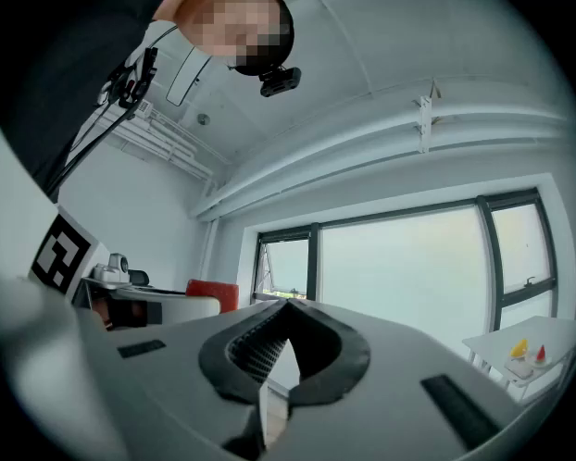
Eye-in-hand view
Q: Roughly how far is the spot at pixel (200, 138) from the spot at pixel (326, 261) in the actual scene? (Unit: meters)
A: About 2.81 m, straight-line.
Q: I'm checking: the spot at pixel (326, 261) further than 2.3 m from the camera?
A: No.
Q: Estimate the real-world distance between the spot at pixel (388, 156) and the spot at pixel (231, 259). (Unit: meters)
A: roughly 2.04 m
